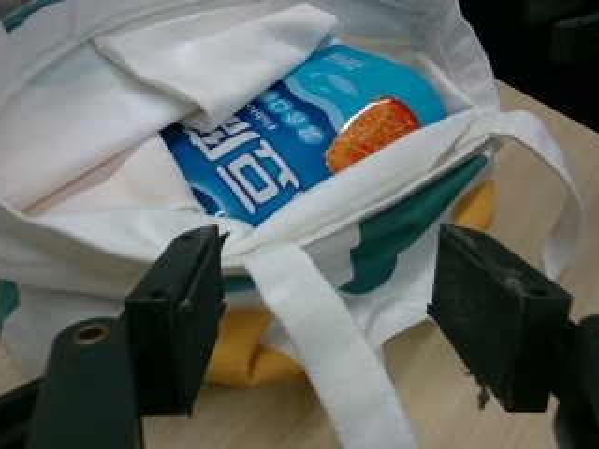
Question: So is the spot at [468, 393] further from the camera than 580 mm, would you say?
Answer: nope

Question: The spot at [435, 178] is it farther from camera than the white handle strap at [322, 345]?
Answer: yep

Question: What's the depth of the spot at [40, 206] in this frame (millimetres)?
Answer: That's 189 mm.

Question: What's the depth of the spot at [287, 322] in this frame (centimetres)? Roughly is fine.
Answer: The camera is 13 cm from the spot at [287, 322].

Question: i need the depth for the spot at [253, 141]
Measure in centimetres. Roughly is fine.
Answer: The spot at [253, 141] sits about 24 cm away.

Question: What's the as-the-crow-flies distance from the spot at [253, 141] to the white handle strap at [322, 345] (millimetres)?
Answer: My estimate is 147 mm.

